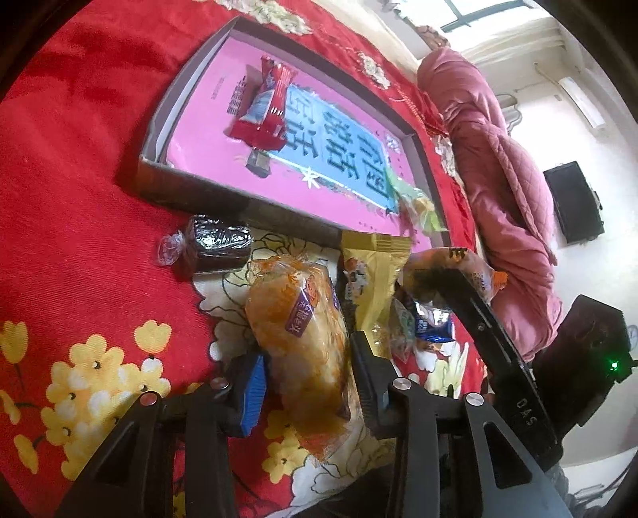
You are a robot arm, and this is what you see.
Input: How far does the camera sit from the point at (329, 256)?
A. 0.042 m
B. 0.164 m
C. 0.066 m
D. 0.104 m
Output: B
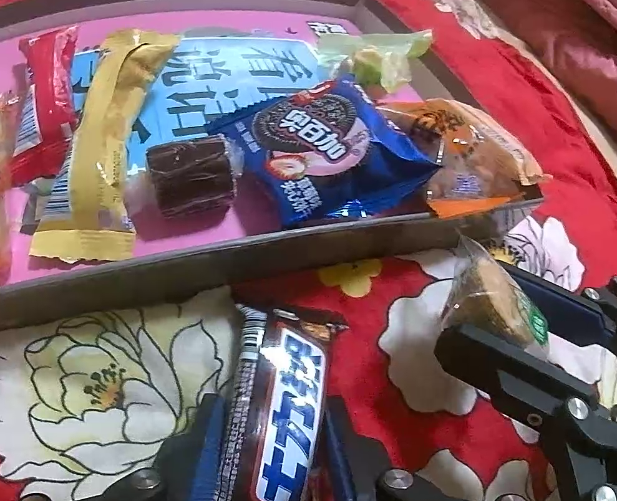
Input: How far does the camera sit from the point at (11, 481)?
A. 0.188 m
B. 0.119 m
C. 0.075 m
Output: C
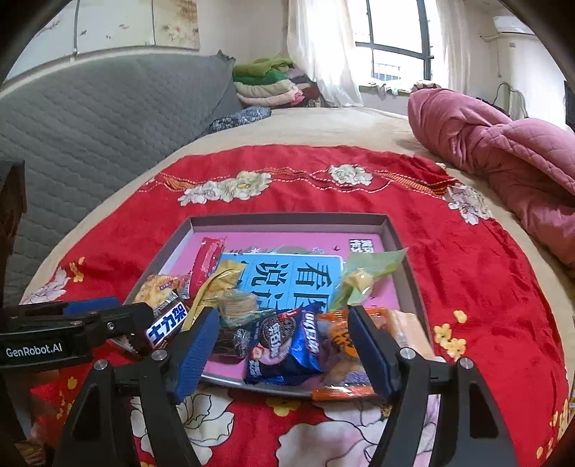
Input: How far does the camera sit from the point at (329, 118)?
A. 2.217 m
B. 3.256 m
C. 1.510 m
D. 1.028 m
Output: D
